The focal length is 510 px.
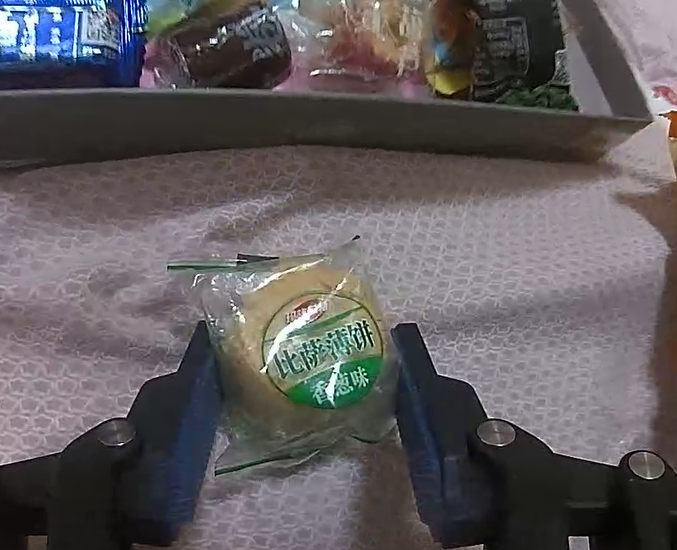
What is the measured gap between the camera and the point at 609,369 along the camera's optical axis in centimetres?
16.2

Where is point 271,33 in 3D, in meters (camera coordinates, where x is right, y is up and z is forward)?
(-0.017, 0.060, 0.116)

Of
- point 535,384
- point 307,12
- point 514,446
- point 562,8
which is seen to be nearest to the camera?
point 514,446

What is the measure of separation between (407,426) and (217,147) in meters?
0.09

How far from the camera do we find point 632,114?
0.610ft

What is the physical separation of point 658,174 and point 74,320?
0.25 metres

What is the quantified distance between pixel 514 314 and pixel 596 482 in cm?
8.6

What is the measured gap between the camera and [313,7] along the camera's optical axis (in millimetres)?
130

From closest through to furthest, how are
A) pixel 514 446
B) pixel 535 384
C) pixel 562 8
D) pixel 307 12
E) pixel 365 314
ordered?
pixel 514 446 → pixel 365 314 → pixel 307 12 → pixel 535 384 → pixel 562 8

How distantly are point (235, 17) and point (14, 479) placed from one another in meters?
0.11

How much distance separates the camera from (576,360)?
0.16m

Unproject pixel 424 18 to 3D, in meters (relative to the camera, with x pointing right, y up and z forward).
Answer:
(0.027, 0.077, 0.139)

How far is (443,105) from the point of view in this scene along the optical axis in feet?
0.43

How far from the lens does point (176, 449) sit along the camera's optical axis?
77 millimetres

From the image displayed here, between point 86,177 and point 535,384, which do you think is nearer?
point 86,177

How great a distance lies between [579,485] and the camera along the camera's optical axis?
0.07 meters

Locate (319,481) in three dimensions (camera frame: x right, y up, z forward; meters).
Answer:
(-0.004, -0.051, 0.119)

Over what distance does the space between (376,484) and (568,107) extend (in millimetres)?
144

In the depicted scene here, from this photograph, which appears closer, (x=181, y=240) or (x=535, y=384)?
(x=181, y=240)

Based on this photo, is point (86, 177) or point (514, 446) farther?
point (86, 177)

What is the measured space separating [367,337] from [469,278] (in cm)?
6.1

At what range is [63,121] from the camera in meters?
0.10

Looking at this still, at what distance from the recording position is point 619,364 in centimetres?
16.4
